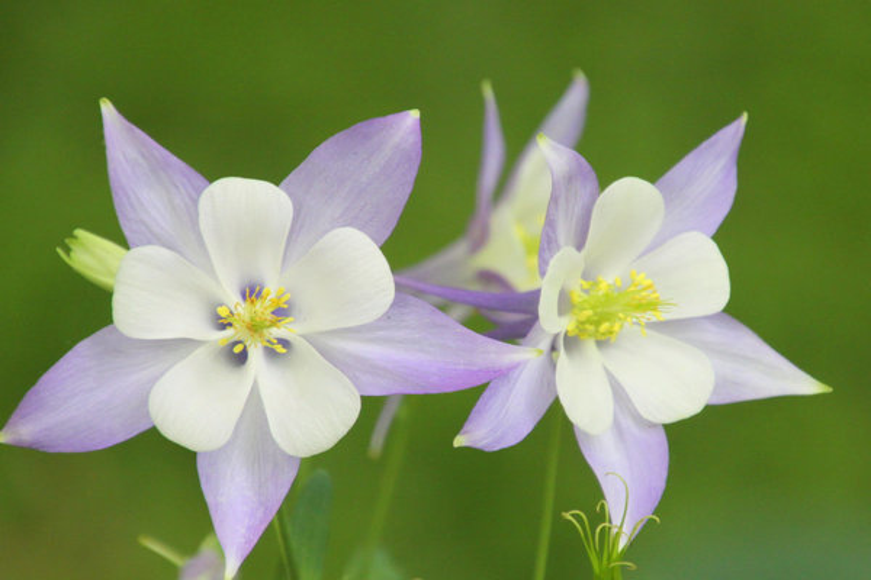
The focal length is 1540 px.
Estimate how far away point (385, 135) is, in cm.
22.0
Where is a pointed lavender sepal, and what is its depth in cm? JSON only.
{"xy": [417, 353], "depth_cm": 21.7}
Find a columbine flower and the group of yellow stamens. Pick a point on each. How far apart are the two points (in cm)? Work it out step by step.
Columbine flower: pixel (629, 322), depth ≈ 23.6 cm
Group of yellow stamens: pixel (613, 306), depth ≈ 23.6 cm
Difference across the image ≈ 0.4 cm
Depth difference = 23.6 - 23.6 = 0.0 cm
Total distance = sqrt(difference across the image^2 + depth difference^2) = sqrt(0.4^2 + 0.0^2) = 0.4 cm
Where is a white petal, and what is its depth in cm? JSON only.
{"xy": [305, 399], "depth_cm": 21.6}
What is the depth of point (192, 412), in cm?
21.1
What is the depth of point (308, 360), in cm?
21.9
